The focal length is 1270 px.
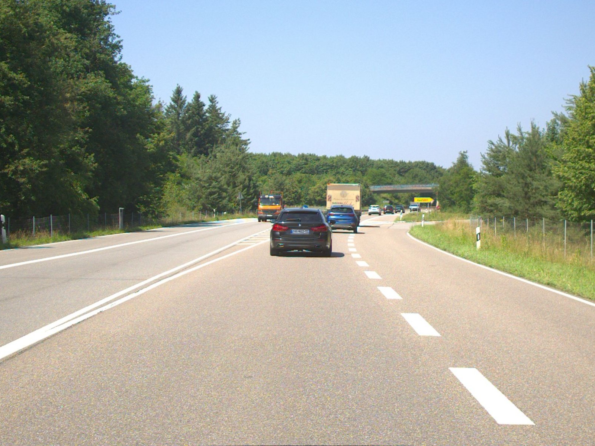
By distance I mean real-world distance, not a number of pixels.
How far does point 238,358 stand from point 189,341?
1.62 meters

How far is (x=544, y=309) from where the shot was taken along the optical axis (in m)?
19.2

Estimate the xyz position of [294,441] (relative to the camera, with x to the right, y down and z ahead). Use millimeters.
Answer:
(-18, 1379, 8091)

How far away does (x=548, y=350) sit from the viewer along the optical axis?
45.1 ft

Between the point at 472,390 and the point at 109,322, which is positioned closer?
the point at 472,390

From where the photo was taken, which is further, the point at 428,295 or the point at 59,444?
the point at 428,295

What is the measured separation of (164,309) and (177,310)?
18cm

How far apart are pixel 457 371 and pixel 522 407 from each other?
6.51ft

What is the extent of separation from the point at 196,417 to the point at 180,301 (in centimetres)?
1065

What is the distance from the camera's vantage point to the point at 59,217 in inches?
2886

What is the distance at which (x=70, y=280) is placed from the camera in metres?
24.1

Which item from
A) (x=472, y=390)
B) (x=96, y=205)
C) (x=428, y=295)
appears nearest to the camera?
(x=472, y=390)

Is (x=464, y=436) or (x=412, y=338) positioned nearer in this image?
(x=464, y=436)

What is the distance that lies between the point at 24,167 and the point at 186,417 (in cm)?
5683

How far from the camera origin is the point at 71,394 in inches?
394

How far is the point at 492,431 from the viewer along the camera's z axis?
339 inches

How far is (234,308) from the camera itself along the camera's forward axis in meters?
18.2

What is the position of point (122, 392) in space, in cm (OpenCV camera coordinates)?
(-142, 136, 1029)

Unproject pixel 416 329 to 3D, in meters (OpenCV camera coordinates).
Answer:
(1.45, 1.29, 15.52)

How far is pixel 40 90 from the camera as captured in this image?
216 ft

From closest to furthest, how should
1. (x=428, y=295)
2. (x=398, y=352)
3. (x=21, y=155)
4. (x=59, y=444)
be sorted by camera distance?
(x=59, y=444)
(x=398, y=352)
(x=428, y=295)
(x=21, y=155)

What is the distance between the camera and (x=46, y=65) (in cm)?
6580

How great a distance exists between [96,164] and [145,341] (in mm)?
62892
